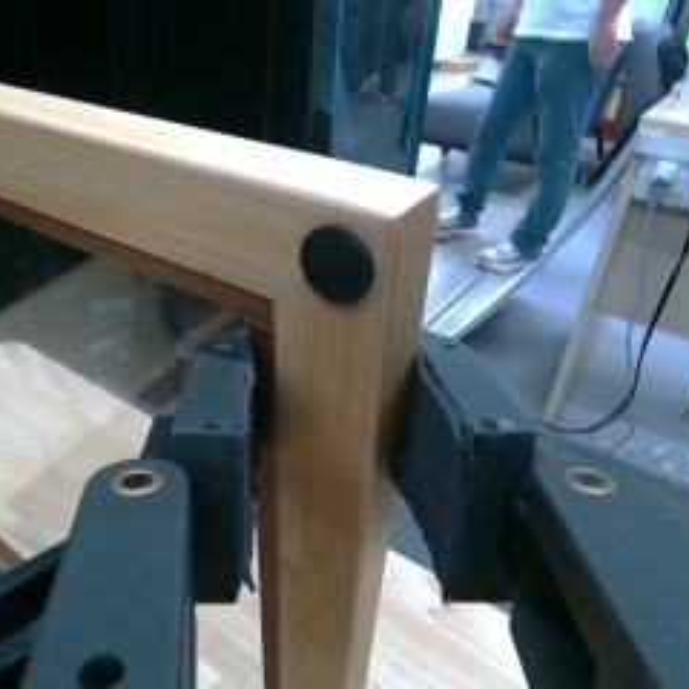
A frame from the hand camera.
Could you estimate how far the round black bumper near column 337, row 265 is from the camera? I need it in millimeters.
78 mm
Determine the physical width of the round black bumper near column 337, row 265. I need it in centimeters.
1.0 cm
